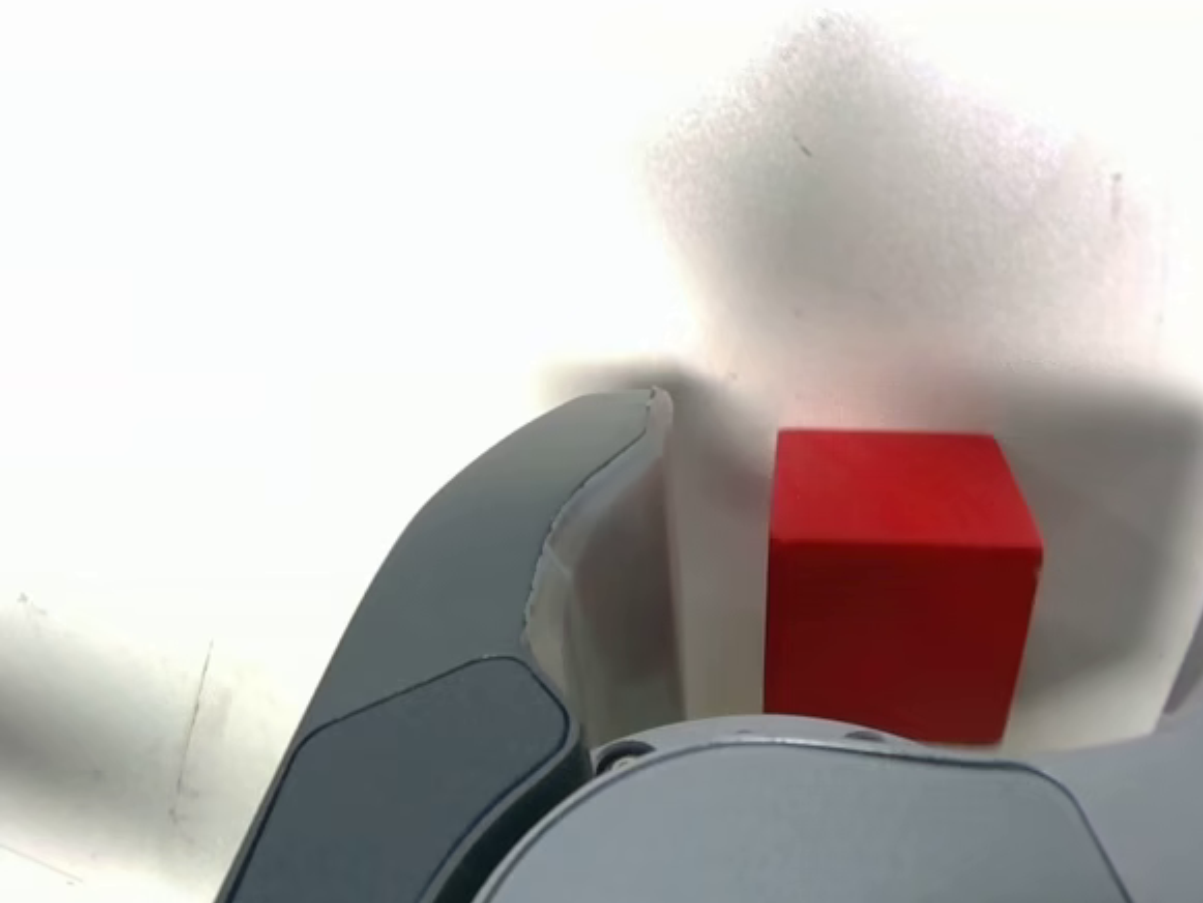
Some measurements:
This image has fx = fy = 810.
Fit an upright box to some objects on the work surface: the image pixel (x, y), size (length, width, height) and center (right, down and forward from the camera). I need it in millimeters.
red cube: [903, 568], [40, 39, 40], [50, 21, 139] mm

